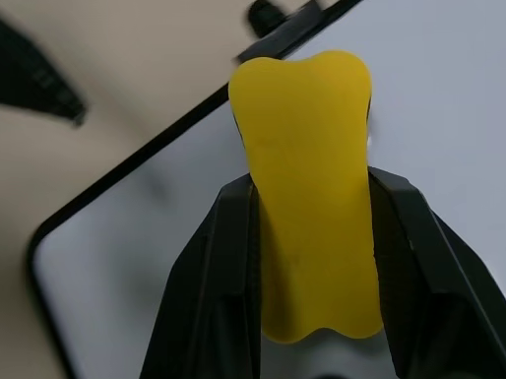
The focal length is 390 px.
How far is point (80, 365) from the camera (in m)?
0.115
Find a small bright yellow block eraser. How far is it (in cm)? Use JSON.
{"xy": [300, 111], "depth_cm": 9.4}
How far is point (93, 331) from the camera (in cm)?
11.6
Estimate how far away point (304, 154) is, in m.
0.092
